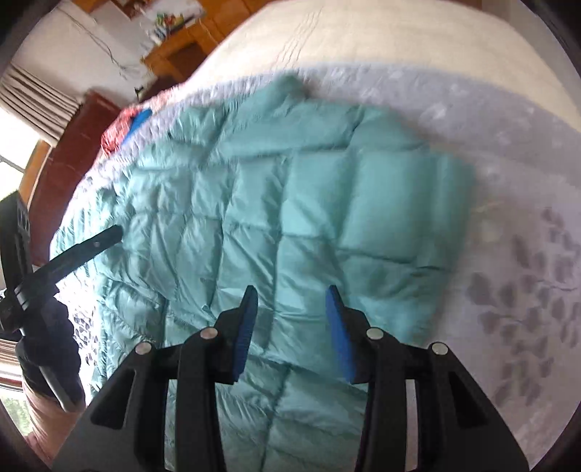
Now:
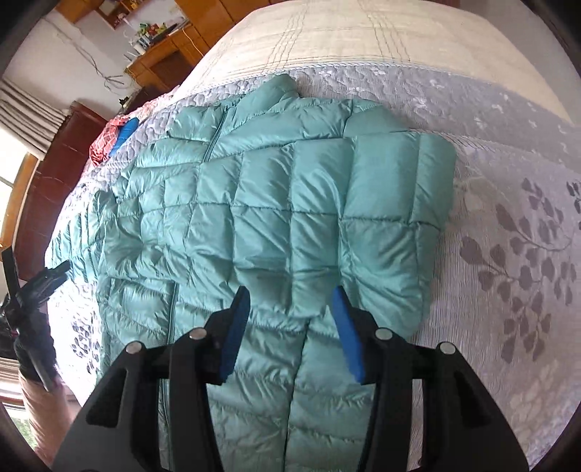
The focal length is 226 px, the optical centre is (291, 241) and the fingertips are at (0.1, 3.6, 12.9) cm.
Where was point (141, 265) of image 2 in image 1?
[133, 273]
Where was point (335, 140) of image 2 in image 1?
[338, 152]
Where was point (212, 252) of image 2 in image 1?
[199, 271]
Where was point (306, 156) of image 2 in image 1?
[302, 170]
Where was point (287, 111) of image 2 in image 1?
[290, 116]
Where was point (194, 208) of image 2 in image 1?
[188, 219]
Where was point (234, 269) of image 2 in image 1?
[217, 293]
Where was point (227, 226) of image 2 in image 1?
[217, 243]
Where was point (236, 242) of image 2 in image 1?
[222, 262]
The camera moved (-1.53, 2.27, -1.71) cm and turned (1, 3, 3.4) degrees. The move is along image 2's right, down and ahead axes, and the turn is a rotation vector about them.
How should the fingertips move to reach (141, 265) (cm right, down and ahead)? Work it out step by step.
Same point in image 1: (133, 273)
Lens distortion: too large to triangulate
Depth ≈ 24.2 cm
Right of the camera ≈ -19.2 cm
Down from the camera ≈ 3.2 cm
Offset = (right, down, depth) − fingertips = (-19.2, 3.2, 24.2) − (0.1, 3.6, 12.9) = (-19.3, -0.4, 11.3) cm
Is that point where the fingertips would close? no
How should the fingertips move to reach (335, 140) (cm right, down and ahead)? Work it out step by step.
Same point in image 1: (338, 152)
Lens distortion: too large to triangulate
Depth ≈ 16.8 cm
Right of the camera ≈ 3.6 cm
Down from the camera ≈ -8.2 cm
Offset = (right, down, depth) − fingertips = (3.6, -8.2, 16.8) − (0.1, 3.6, 12.9) = (3.5, -11.8, 3.9) cm
Is that point where the fingertips would close? no
